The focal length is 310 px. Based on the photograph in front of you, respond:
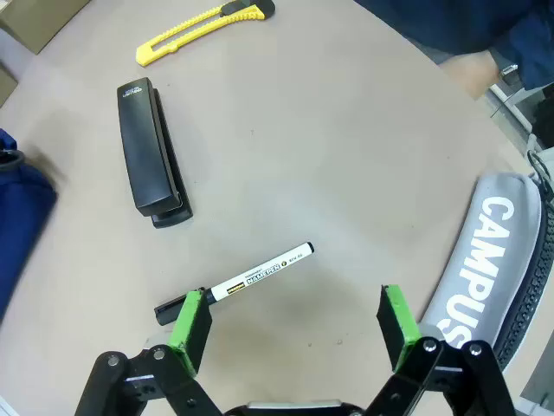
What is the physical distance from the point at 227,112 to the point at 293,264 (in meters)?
0.144

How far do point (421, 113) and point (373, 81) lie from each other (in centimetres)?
6.0

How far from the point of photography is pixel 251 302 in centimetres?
24.5

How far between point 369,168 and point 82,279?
0.274 metres

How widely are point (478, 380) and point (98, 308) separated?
0.268 m

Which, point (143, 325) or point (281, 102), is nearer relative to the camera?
point (143, 325)

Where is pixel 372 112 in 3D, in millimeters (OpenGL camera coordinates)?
(92, 98, -278)

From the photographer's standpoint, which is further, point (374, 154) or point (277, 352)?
point (374, 154)

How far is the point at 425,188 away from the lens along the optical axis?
0.906 ft

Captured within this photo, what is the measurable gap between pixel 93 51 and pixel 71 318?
26.2cm

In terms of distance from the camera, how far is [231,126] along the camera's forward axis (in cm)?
26.0

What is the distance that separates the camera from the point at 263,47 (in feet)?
0.895

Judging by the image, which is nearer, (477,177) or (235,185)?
(235,185)

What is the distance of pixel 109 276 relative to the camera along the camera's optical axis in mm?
233

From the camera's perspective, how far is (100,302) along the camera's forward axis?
22.9 cm

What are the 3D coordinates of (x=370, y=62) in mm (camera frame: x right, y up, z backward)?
(97, 157, -285)

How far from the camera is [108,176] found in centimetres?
24.2

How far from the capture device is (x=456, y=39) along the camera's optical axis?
12.44 inches

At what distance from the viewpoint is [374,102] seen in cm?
28.0

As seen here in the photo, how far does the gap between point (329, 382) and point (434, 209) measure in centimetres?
18.9

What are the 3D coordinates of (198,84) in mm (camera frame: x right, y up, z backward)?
(-72, 118, -261)
